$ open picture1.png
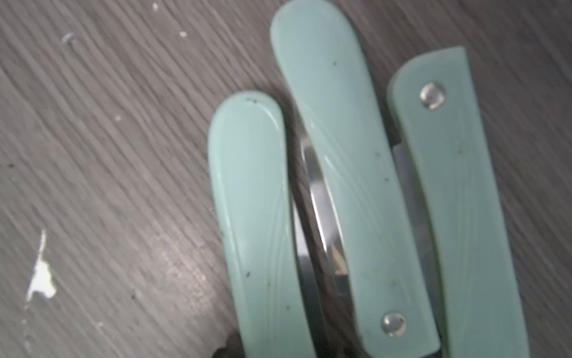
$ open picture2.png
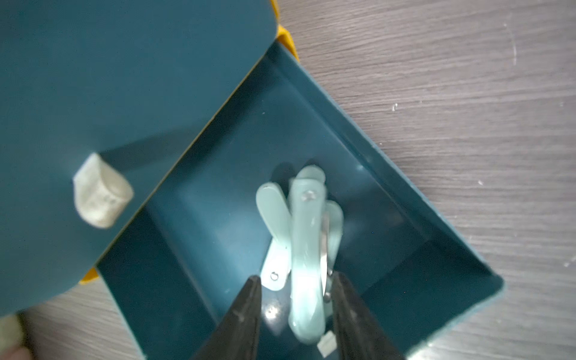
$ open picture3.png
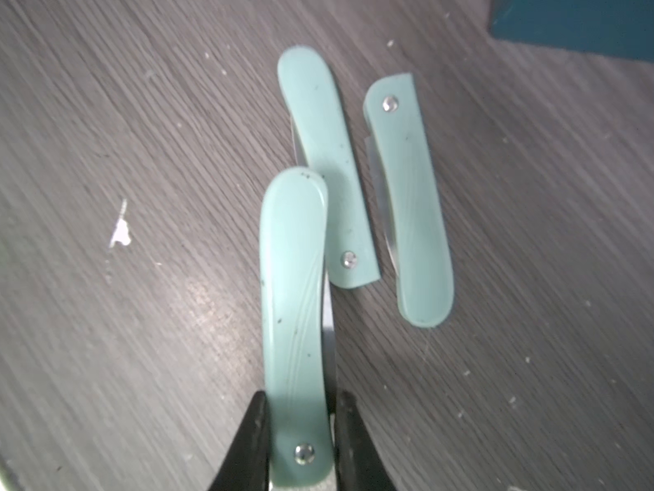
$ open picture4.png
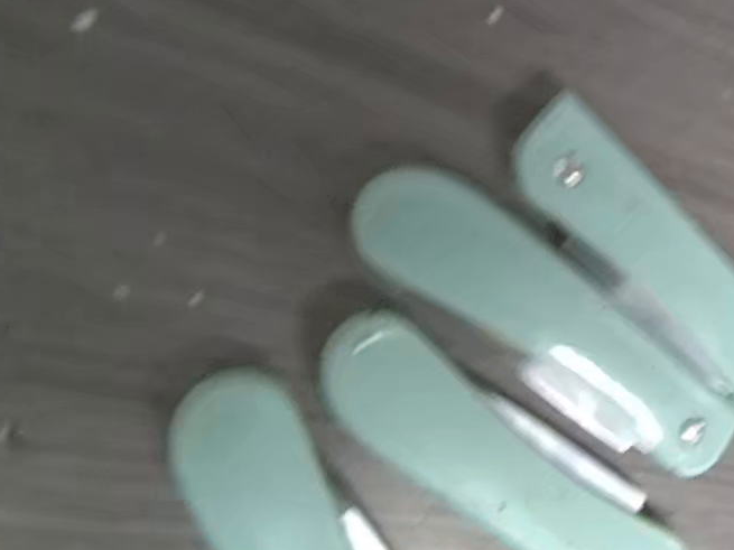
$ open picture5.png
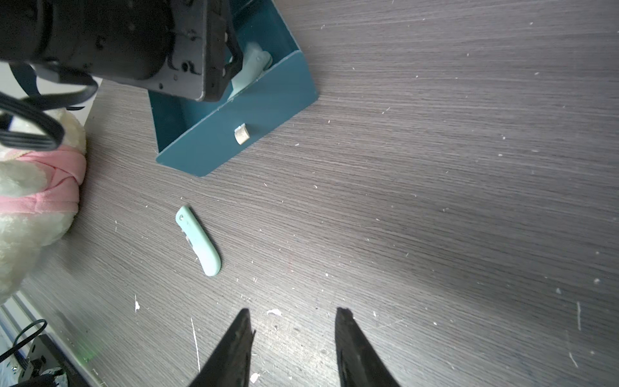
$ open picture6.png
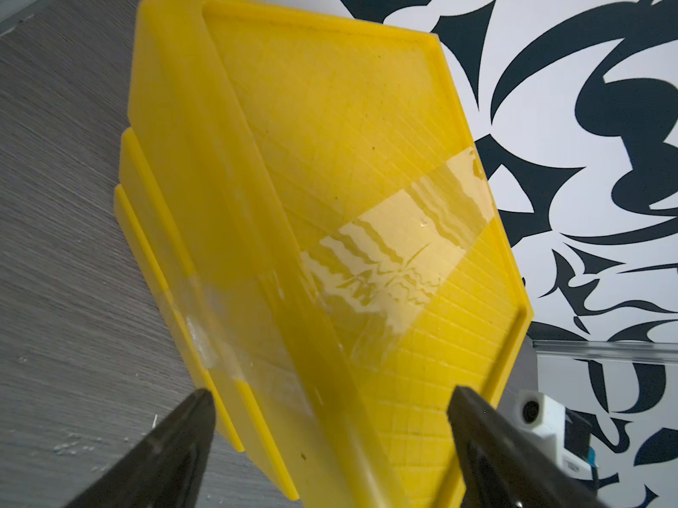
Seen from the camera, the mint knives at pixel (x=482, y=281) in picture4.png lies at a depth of 16 centimetres.
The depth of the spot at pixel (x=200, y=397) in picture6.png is 9 centimetres.
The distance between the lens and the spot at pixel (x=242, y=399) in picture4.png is 15 centimetres.
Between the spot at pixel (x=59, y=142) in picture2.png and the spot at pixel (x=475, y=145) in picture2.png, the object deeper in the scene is the spot at pixel (x=475, y=145) in picture2.png.
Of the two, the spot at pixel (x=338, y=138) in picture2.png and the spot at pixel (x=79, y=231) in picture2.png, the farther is the spot at pixel (x=338, y=138) in picture2.png.
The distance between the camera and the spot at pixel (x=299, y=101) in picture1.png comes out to 8 centimetres.
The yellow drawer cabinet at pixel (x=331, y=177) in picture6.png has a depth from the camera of 11 centimetres.
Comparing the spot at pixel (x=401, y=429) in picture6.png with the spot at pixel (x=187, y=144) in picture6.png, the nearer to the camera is the spot at pixel (x=187, y=144) in picture6.png.
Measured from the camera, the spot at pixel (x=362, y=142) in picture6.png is 12 centimetres away.
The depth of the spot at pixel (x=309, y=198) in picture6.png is 10 centimetres.
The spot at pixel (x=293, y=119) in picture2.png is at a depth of 16 centimetres.
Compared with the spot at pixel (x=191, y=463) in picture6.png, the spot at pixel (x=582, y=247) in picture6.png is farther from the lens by 45 centimetres.
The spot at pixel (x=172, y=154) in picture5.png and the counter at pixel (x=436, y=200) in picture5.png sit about 26 centimetres from each other.
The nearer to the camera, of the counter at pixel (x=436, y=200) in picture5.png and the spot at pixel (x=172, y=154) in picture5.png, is the counter at pixel (x=436, y=200) in picture5.png.
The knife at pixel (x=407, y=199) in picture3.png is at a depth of 11 centimetres.
